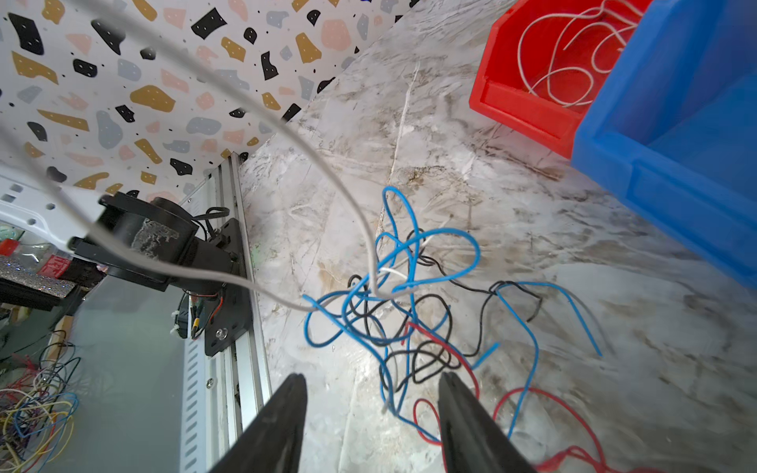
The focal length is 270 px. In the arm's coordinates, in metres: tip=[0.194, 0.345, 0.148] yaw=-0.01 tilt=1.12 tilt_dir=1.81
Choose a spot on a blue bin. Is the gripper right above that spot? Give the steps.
Blue bin: at (666, 145)
Where the gripper would land: (458, 407)
Offset right in the image ≈ 0.185 m
Offset up in the image ≈ 0.155 m
Image right, in the arm's axes = (cos(yaw), sin(yaw)) = (cos(-0.01), sin(-0.01)) = (1.000, -0.010)
Image up, in the arm's axes = (-sin(yaw), cos(yaw)) = (0.010, 1.000)
Move = offset right × image right + offset up × image up = 0.185 × (1.000, -0.010) + 0.155 × (0.010, 1.000) = (0.187, 0.153) m
New position = tip + move = (0.194, 0.345) + (0.187, 0.153) = (0.381, 0.498) m
Distance to move = √(0.187² + 0.153²) = 0.242 m
Lined up (within 0.02 m)? 0.242 ≥ 0.02, so no
